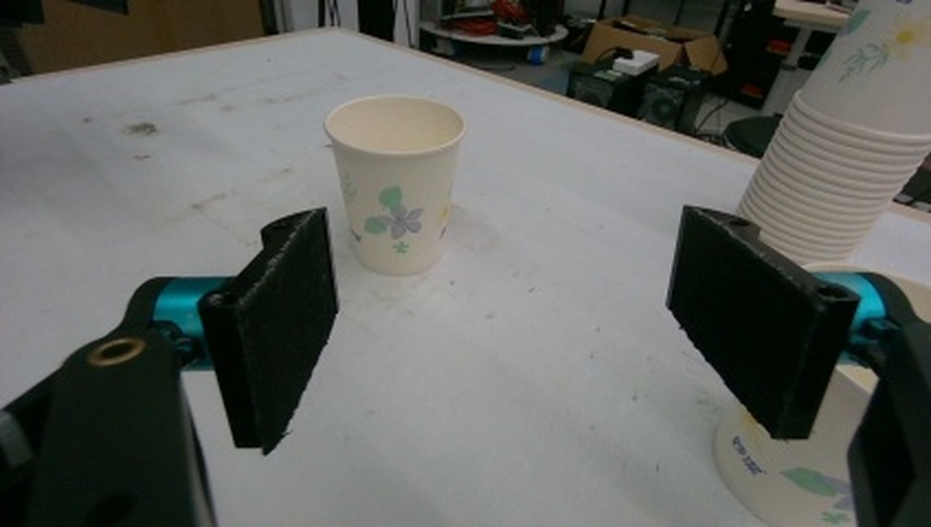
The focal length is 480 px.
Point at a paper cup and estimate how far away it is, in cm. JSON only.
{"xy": [396, 132], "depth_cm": 27.3}
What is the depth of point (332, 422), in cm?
19.6
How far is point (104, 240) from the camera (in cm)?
27.8
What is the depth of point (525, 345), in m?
0.236
